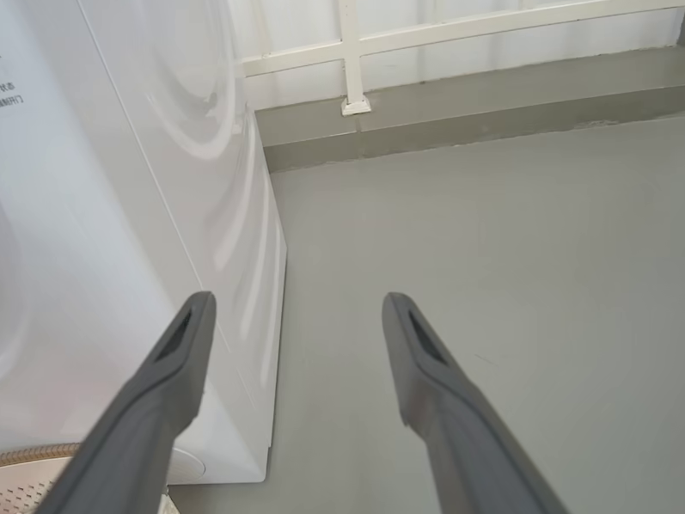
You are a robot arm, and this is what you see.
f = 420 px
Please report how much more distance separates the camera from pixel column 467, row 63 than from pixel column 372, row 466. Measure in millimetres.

Approximately 607 millimeters.

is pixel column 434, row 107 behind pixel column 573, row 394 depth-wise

Yes.

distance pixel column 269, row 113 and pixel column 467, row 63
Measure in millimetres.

Approximately 532 millimeters.

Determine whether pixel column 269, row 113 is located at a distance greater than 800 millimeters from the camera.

Yes.

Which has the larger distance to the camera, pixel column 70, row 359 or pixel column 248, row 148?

Pixel column 248, row 148.

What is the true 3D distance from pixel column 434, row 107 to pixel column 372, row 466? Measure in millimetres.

Approximately 819 millimeters.

